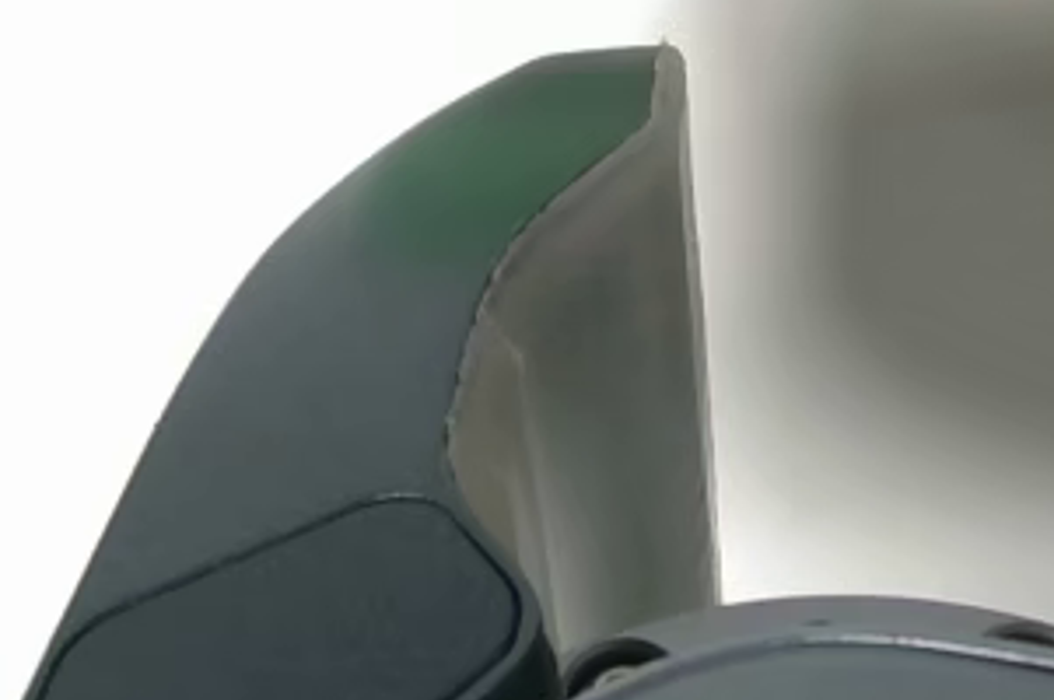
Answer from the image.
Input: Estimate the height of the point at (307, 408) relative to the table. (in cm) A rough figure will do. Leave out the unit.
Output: 12
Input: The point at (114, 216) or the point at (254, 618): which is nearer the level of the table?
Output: point at (114, 216)
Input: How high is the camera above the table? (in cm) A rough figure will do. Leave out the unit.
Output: 19
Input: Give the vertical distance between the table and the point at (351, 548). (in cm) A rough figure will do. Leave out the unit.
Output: 13
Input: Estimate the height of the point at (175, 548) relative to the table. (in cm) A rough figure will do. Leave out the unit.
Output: 13
